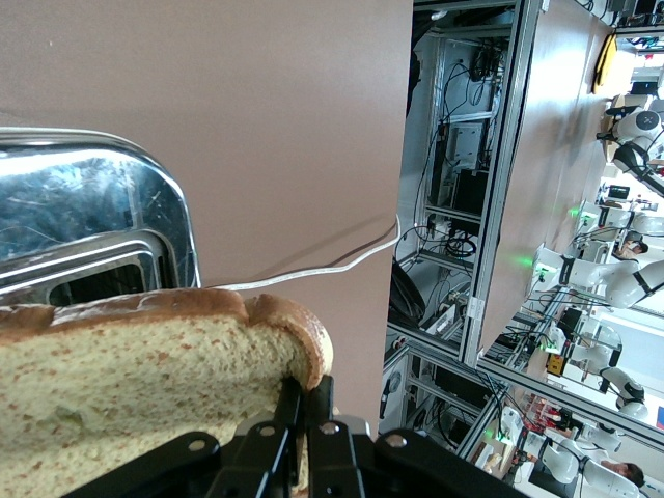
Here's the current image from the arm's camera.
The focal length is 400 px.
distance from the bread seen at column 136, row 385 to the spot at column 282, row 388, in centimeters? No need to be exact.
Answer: 5 cm
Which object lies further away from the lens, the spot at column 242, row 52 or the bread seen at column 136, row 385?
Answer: the spot at column 242, row 52
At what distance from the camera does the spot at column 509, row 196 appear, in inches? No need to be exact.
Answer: 49 in
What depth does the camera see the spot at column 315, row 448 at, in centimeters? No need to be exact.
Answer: 11 cm
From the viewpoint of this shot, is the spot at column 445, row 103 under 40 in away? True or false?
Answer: false
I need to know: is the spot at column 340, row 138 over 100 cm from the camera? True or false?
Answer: false
